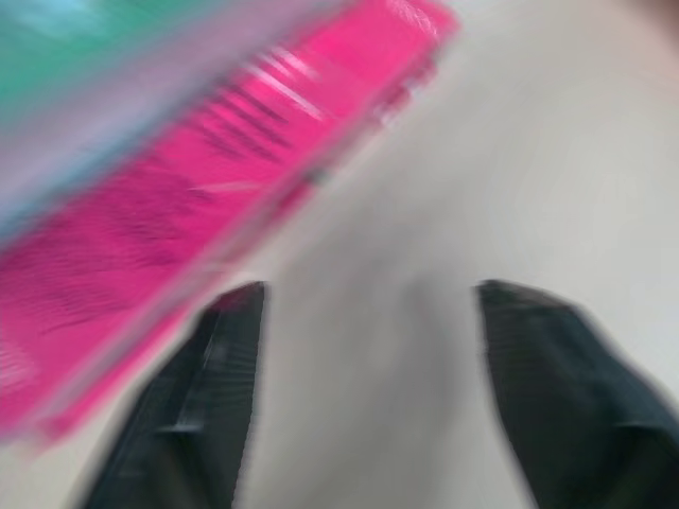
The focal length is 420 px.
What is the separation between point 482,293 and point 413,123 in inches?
3.67

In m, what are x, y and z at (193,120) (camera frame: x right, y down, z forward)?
(-0.042, -0.040, 0.125)

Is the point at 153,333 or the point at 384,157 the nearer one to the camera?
the point at 153,333

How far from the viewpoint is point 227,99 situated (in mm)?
131

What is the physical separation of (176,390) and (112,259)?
0.188ft

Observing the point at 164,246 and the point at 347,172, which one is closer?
the point at 164,246

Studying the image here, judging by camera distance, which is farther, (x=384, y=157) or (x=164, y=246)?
(x=384, y=157)

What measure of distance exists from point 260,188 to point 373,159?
54 millimetres

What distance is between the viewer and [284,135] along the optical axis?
13.1 centimetres

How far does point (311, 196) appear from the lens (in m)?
0.146

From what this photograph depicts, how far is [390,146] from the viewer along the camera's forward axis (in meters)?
0.162

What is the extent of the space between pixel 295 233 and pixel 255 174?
0.025 meters

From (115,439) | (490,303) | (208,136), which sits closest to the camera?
(115,439)

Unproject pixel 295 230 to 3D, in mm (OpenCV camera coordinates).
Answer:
(-13, -8, 139)

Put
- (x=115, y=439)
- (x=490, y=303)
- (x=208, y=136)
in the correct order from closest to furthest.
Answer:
(x=115, y=439) → (x=490, y=303) → (x=208, y=136)

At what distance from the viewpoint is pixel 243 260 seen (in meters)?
0.128

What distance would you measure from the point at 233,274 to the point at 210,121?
0.155 ft

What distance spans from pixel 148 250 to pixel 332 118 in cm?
7.1

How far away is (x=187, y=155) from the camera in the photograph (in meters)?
0.121

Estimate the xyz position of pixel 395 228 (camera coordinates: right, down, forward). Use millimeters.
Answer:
(21, -9, 145)

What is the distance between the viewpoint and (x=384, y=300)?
0.129 metres

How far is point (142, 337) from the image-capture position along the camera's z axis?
0.106 m

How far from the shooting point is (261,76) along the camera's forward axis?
0.138 meters
